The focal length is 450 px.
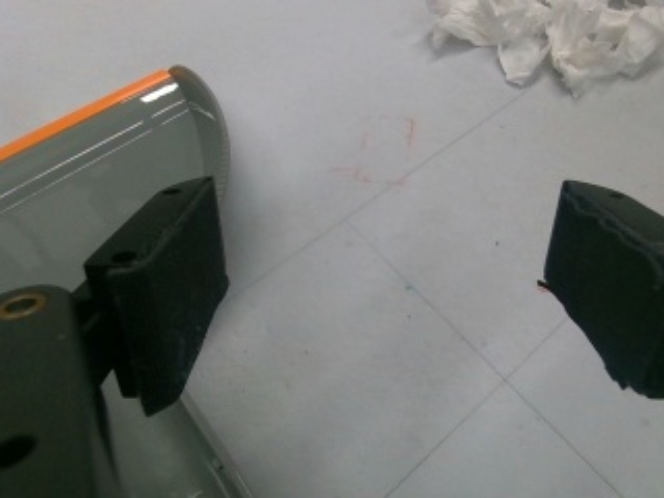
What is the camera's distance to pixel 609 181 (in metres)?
0.198

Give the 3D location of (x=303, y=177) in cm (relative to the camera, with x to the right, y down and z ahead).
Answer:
(-1.3, -3.4, 21.4)

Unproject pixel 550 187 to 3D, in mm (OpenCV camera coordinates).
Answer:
(100, -28, 199)

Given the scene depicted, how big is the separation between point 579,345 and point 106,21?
320mm

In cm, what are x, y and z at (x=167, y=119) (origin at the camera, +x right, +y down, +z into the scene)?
(-8.4, -6.6, 23.6)

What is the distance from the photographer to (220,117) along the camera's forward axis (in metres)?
0.210

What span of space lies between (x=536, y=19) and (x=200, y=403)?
27.1 centimetres

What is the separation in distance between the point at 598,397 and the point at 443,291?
66 mm

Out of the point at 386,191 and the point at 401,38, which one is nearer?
the point at 386,191

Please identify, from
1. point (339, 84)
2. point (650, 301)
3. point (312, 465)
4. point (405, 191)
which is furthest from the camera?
point (339, 84)

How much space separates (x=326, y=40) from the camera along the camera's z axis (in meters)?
0.264

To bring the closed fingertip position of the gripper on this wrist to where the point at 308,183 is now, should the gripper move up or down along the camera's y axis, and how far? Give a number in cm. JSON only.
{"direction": "up", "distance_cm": 2.6}

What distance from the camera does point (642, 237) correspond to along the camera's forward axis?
0.247ft

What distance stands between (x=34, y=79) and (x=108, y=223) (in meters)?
0.123

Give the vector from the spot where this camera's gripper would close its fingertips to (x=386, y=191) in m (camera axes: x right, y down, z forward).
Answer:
(0.014, -0.022, 0.099)

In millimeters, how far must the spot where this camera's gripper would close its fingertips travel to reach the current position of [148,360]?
56

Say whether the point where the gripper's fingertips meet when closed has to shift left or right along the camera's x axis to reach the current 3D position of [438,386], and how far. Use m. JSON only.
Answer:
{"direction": "right", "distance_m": 0.027}

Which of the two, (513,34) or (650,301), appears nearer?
(650,301)

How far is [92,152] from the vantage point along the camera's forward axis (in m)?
0.228

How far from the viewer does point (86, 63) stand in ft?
0.882

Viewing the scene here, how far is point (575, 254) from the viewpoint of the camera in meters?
0.092

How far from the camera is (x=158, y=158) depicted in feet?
0.736

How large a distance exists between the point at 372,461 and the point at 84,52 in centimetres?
27.6

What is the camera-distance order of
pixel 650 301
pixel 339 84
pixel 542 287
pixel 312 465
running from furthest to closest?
1. pixel 339 84
2. pixel 542 287
3. pixel 312 465
4. pixel 650 301

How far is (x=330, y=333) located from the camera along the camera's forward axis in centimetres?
17.5

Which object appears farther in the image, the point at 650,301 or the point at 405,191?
the point at 405,191

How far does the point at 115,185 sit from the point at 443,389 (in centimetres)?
17.3
